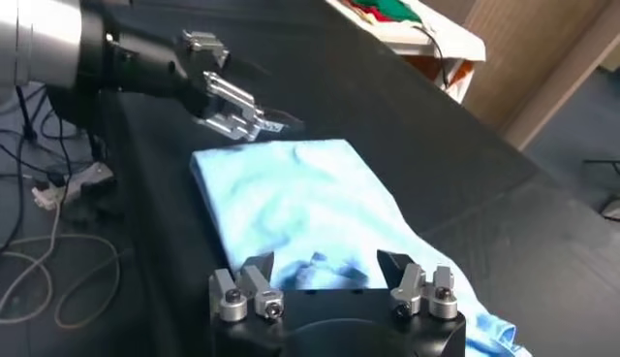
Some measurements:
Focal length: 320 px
Q1. In this picture, how far from the camera is the surface at x=600, y=83? (in cm)
A1. 450

Q2. If I'm looking through this camera, how far away is the surface at x=205, y=58? (in cm)
A2. 28

Q3. Estimate, in the real 3D scene, the distance from the surface at x=537, y=128 to the surface at x=218, y=200. (in cm)
A3. 146

Q4. How far away does the surface at x=181, y=150 sit from the point where this was shot? (in cm)
A4. 33

Q5. Measure how much further back the surface at x=559, y=169 is relative to the surface at x=496, y=104. (in cm)
A5. 58

Q6. What distance is the surface at x=218, y=200 from the camera at? (in cm)
A6. 27

Q7. Calculate the distance from the surface at x=205, y=58 to the surface at x=559, y=169. (in cm)
A7. 293

